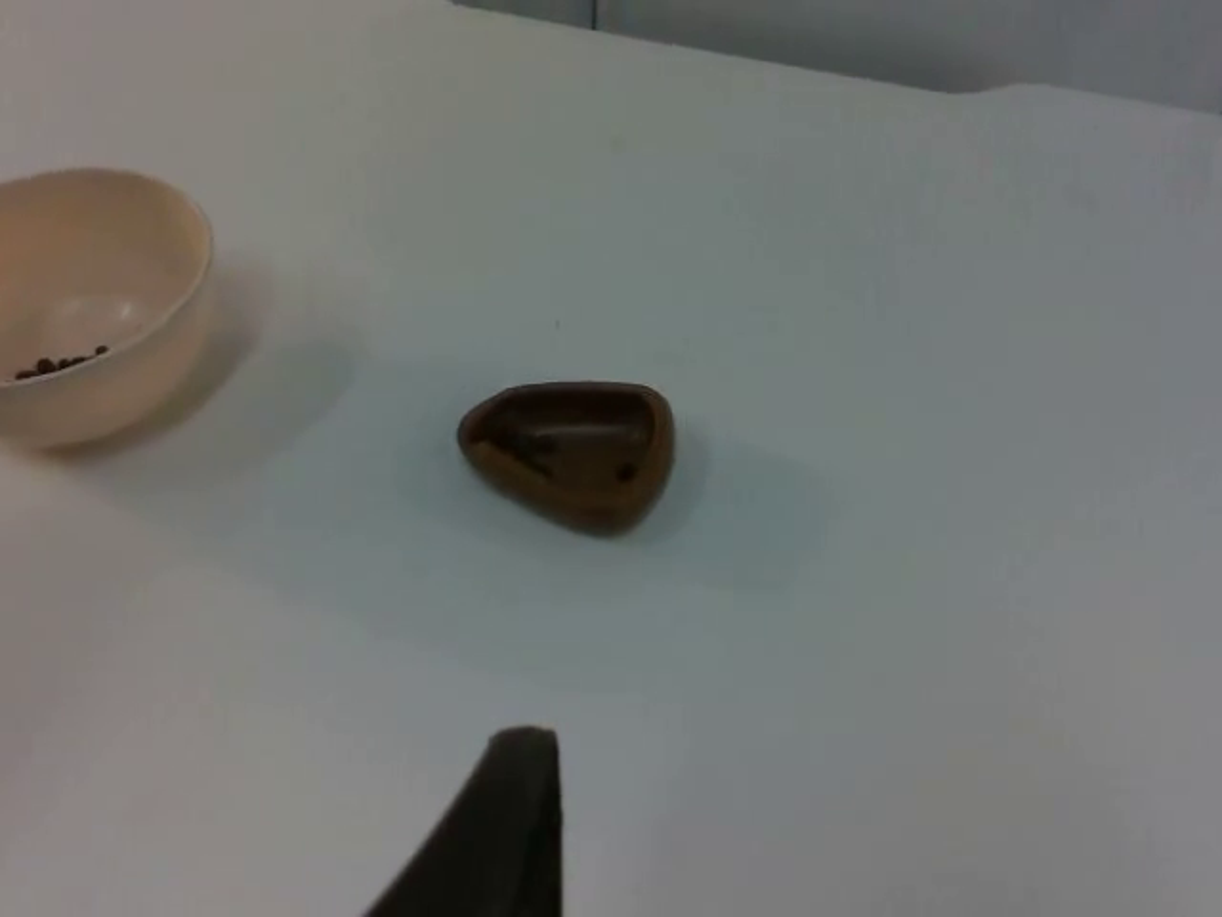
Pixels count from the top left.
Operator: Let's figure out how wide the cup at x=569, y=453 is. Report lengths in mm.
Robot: 89 millimetres
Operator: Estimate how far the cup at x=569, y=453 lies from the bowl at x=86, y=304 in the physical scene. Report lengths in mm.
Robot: 257 millimetres
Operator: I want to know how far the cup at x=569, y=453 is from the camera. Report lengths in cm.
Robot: 51.1 centimetres
